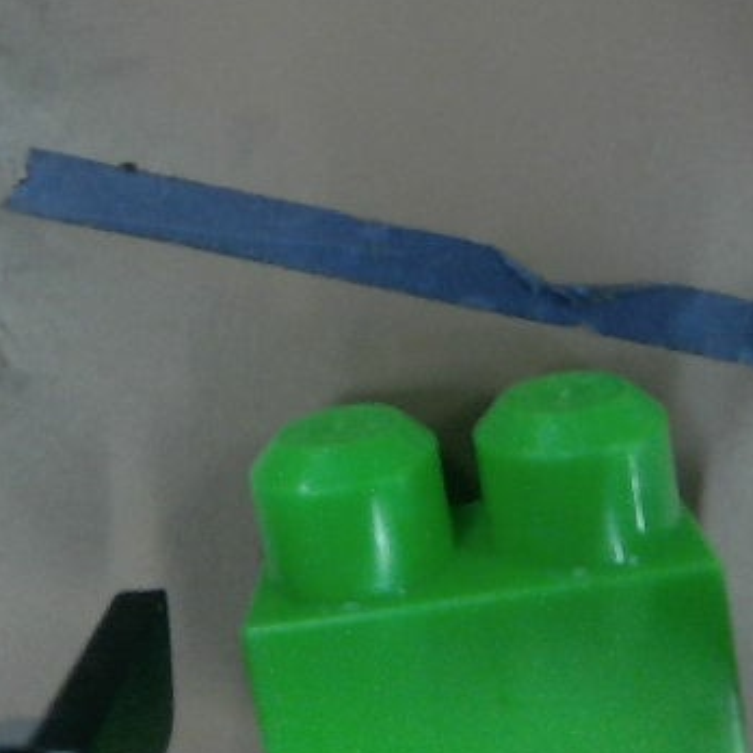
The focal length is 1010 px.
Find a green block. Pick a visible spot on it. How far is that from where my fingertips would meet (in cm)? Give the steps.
Where the fingertips would meet: at (470, 609), depth ≈ 16.0 cm
Green block: at (537, 624), depth ≈ 12.8 cm
Forward = object depth − fingertip depth = 12.8 − 16.0 = -3.2 cm
Right of the fingertips ≈ 0.6 cm
Down from the fingertips ≈ -0.9 cm
Distance = √(forward² + right² + down²) = √((-3.2)² + 0.6² + (-0.9)²) = 3.4 cm
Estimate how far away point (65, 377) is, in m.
0.16
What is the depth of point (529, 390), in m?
0.15
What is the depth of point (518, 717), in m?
0.13
